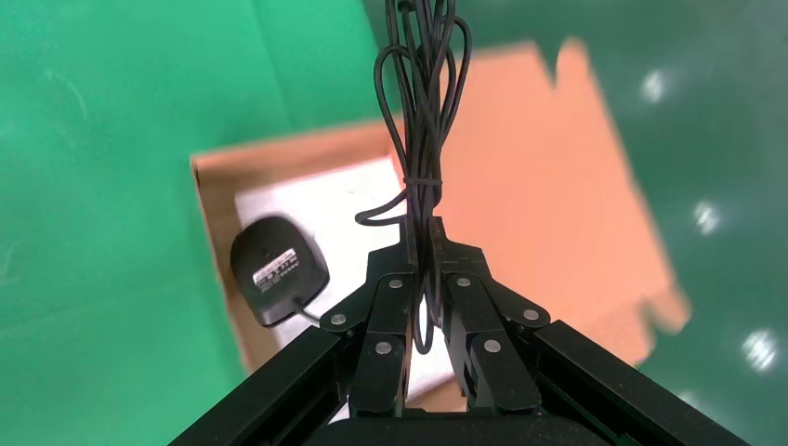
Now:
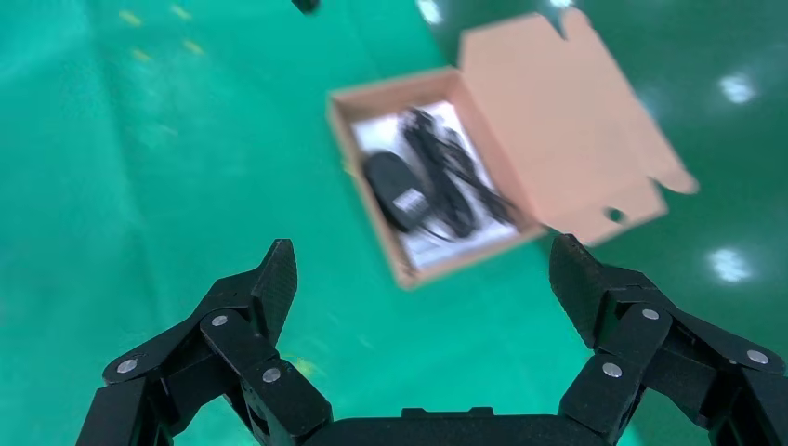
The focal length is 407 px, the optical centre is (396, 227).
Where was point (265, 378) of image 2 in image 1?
on the gripper
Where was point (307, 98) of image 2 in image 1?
[156, 134]
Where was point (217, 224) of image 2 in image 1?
out of view
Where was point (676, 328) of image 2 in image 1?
on the gripper
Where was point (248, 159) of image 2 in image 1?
[21, 251]
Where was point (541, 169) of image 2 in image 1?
hidden
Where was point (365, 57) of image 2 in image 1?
[268, 68]
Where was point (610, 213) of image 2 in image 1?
hidden
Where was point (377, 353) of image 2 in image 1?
out of view
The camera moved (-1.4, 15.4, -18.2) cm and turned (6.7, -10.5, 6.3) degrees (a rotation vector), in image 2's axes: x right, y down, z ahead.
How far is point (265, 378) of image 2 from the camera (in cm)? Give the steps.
In image 1: it moves with the camera, so can't triangulate
Depth ≈ 8.0 cm
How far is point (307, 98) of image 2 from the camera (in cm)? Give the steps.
In image 1: (156, 134)
Lens distortion: small
Corrected for the turn = (156, 134) rotated by (-6.7, 10.5, -6.3) degrees = (245, 209)
Disparity in y = 209 − 98 = 111 px
Pixels from centre = 209 − 227 = -18 px
Depth = (focal length × move down − pixels from centre × move ahead) / disparity = (407 × 15.4 − (-18) × (-18.2)) / 111 = (6267.8 − 327.6) / 111 = 5940.2 / 111 = 53.5 cm
